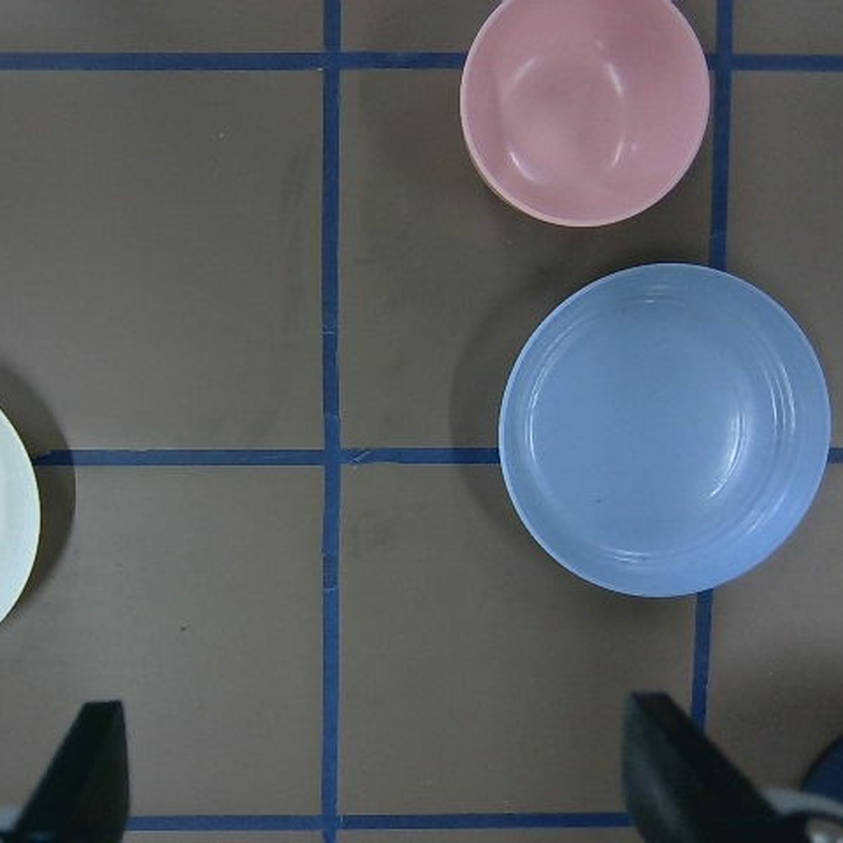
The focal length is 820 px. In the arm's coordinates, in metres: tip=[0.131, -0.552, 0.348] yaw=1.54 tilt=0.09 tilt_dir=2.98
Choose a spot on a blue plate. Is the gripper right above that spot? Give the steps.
Blue plate: pixel (666, 422)
Going straight down, the gripper lands at: (324, 501)
Error right in the picture ≈ 0.214 m
Error up in the picture ≈ 0.044 m
Picture right, in the arm's axes = (cos(yaw), sin(yaw)) = (cos(1.54), sin(1.54)) = (0.031, 1.000)
Picture up, in the arm's axes = (-sin(yaw), cos(yaw)) = (-1.000, 0.031)
Move = error right * picture right + error up * picture up = 0.214 * (0.031, 1.000) + 0.044 * (-1.000, 0.031) = (-0.037, 0.215) m
Goal = tip + move = (0.131, -0.552) + (-0.037, 0.215) = (0.094, -0.337) m
Distance to move = sqrt((-0.037)^2 + 0.215^2) = 0.218 m
Lined up (within 0.02 m)? 0.218 >= 0.02, so no
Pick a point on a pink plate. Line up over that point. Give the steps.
Pink plate: pixel (583, 92)
Going straight down, the gripper lands at: (324, 501)
Error right in the picture ≈ 0.161 m
Error up in the picture ≈ 0.243 m
Picture right, in the arm's axes = (cos(yaw), sin(yaw)) = (cos(1.54), sin(1.54)) = (0.031, 1.000)
Picture up, in the arm's axes = (-sin(yaw), cos(yaw)) = (-1.000, 0.031)
Move = error right * picture right + error up * picture up = 0.161 * (0.031, 1.000) + 0.243 * (-1.000, 0.031) = (-0.238, 0.169) m
Goal = tip + move = (0.131, -0.552) + (-0.238, 0.169) = (-0.107, -0.383) m
Distance to move = sqrt((-0.238)^2 + 0.169^2) = 0.292 m
Lined up already (within 0.02 m)? 0.292 >= 0.02, so no
